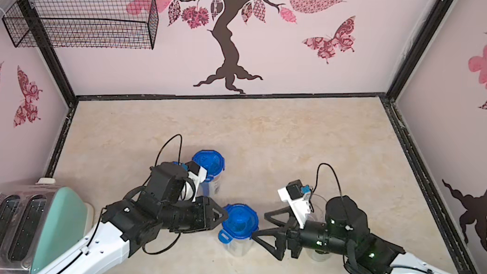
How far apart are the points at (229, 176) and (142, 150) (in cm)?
30.0
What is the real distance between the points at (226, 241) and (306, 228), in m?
0.180
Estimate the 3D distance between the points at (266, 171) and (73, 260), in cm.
66.7
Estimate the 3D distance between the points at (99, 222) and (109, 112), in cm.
72.8
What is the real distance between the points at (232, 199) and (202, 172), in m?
0.254
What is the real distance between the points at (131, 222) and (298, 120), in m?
0.768
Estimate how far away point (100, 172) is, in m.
1.036
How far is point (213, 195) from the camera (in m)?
0.950
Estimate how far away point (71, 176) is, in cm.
103.4
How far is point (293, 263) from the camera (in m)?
0.870
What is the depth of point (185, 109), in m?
1.213
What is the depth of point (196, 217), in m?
0.681
